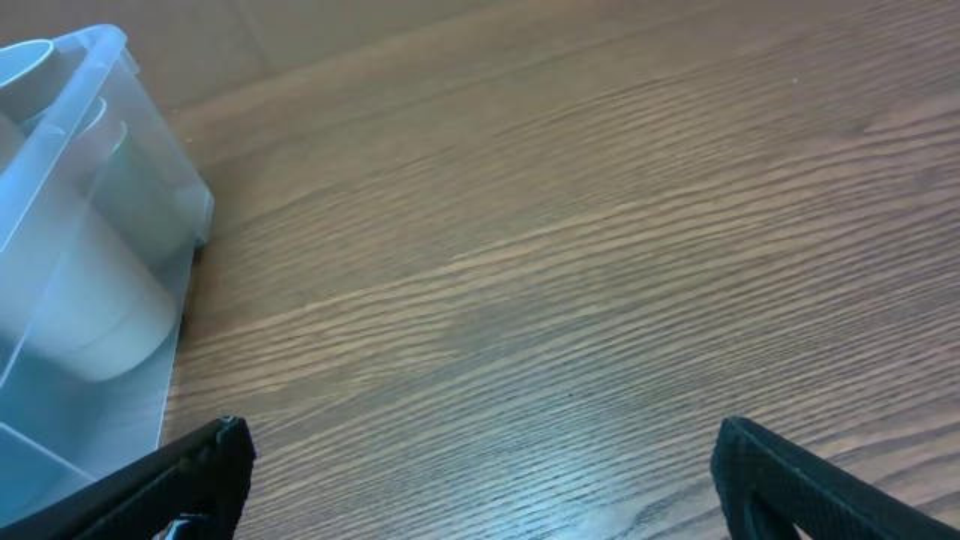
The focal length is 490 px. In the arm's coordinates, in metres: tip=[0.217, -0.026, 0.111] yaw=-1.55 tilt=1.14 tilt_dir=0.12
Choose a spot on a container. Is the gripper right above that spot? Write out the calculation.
Container: pixel (105, 194)
Spot straight below the gripper: below the picture
Gap right in the picture ≈ -0.223 m
Gap up in the picture ≈ 0.170 m
Picture right, in the arm's axes = (cos(yaw), sin(yaw)) = (cos(-1.55), sin(-1.55)) = (0.021, -1.000)
Picture up, in the arm's axes = (-sin(yaw), cos(yaw)) = (1.000, 0.021)
Move = gap right × picture right + gap up × picture up = -0.223 × (0.021, -1.000) + 0.170 × (1.000, 0.021) = (0.165, 0.227) m
Goal = tip + move = (0.217, -0.026) + (0.165, 0.227) = (0.382, 0.201) m
Distance to move = √(0.165² + 0.227²) = 0.281 m
Lined up (within 0.02 m)? 0.281 ≥ 0.02, so no
